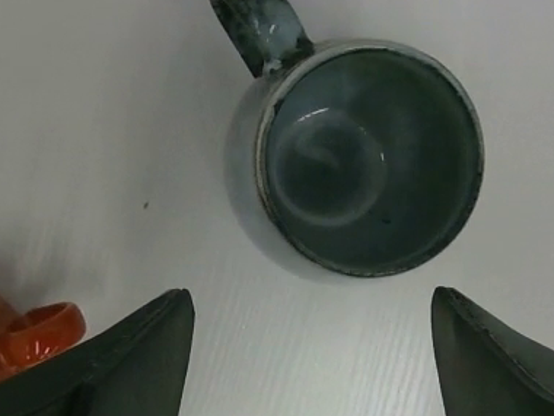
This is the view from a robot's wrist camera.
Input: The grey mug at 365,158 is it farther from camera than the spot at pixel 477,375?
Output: Yep
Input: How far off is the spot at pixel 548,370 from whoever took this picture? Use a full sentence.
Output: The spot at pixel 548,370 is at a depth of 8.6 cm.
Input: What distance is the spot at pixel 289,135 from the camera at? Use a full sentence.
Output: The distance between the camera and the spot at pixel 289,135 comes out to 26.3 cm.
